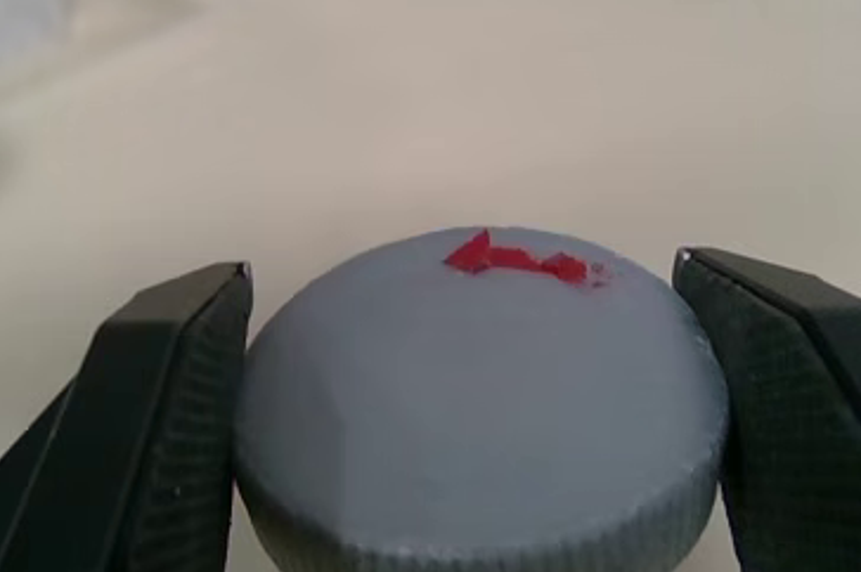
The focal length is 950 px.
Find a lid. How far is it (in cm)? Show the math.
Pixel: (478, 419)
Edges: (235, 433), (724, 433)
Span in pixels = 724 - 235 = 489 px
True span: about 4.3 cm
Depth = focal length * true span / span in pixels = 950 * 4.3 / 489 = 8.4 cm
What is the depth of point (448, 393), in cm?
8.4
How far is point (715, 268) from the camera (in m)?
0.09
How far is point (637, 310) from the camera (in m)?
0.09
